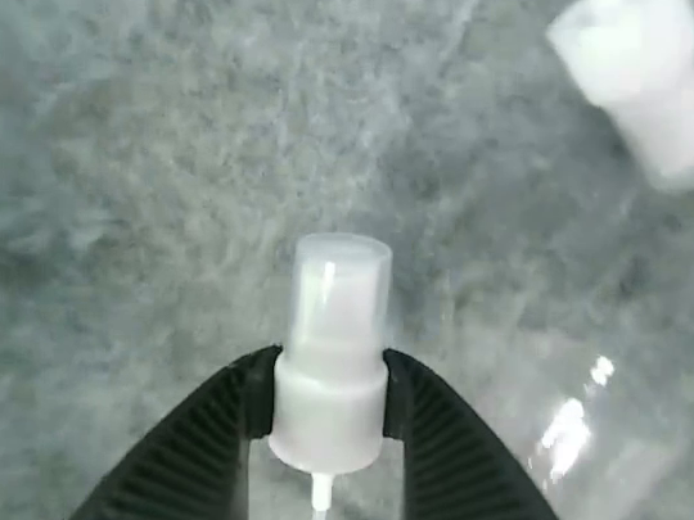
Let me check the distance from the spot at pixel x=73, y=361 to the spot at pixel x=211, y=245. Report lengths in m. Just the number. 0.055
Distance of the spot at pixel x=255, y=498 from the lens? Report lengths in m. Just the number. 0.180
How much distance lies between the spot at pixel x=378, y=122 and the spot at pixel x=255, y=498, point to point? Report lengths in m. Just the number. 0.122
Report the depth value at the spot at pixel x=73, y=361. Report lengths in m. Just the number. 0.161
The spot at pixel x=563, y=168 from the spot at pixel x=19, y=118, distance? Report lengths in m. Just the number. 0.125
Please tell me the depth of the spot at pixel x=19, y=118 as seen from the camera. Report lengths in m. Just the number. 0.135
